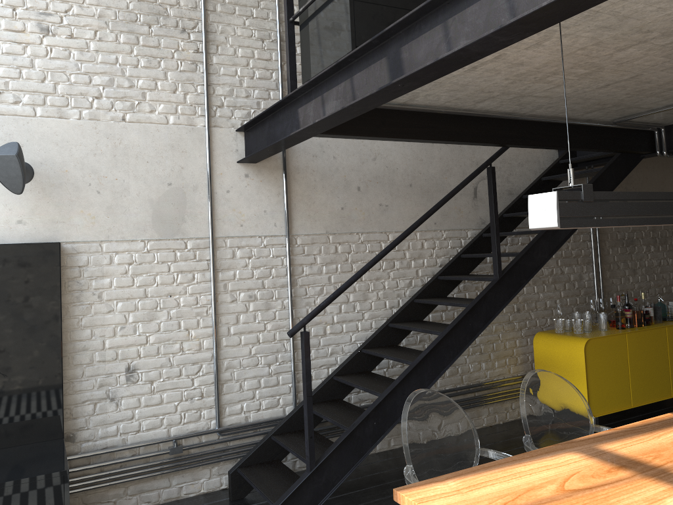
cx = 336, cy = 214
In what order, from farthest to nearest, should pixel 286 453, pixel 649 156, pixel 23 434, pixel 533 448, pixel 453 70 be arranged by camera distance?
pixel 649 156 → pixel 286 453 → pixel 23 434 → pixel 533 448 → pixel 453 70

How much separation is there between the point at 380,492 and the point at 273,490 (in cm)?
79

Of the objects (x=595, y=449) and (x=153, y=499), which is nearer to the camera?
(x=595, y=449)

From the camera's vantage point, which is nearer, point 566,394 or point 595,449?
point 595,449

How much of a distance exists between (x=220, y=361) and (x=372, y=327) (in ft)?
4.07

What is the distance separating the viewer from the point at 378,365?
4.61m

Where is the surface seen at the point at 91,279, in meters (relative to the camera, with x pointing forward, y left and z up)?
(3.70, 1.56, -0.41)

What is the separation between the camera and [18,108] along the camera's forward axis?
11.8 feet

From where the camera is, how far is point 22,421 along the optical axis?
3383 mm

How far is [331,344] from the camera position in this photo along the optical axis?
443 centimetres

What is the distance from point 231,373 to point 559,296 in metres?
3.27

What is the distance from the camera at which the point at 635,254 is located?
20.1 ft

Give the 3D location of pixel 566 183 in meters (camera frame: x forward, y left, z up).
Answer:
(5.74, -2.27, 0.30)

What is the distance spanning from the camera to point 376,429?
138 inches

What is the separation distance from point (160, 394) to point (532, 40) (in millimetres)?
3095

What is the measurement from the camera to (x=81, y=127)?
374 cm

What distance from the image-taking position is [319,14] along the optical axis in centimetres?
316

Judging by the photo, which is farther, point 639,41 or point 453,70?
point 639,41

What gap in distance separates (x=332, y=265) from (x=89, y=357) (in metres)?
1.81

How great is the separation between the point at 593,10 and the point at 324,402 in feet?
9.85

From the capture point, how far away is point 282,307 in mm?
4276

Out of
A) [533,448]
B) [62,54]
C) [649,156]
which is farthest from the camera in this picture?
[649,156]

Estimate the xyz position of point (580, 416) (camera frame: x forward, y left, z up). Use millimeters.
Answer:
(2820, -1184, -978)
